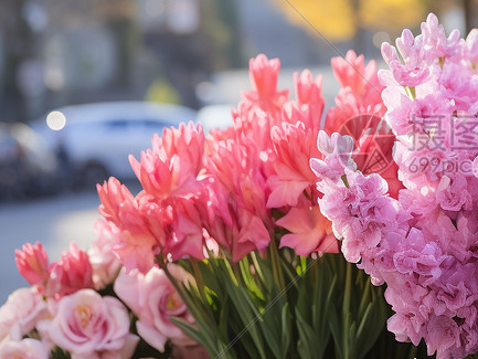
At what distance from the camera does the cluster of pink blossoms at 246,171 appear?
approx. 5.8 ft

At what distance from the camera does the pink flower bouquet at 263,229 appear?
approx. 5.7 ft

